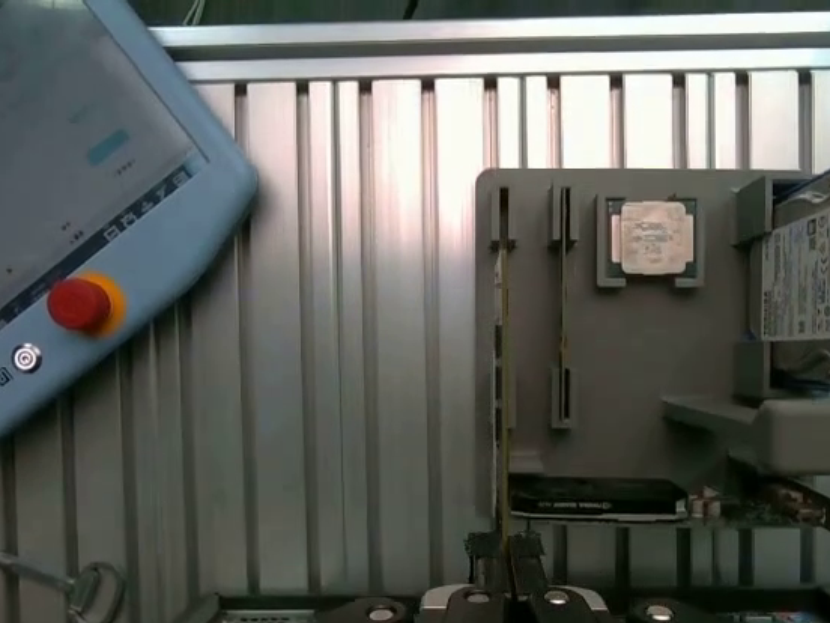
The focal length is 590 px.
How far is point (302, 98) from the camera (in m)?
0.379
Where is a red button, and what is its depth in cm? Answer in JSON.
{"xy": [78, 304], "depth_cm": 32.2}
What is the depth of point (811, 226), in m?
0.291
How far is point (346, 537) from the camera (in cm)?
37.6
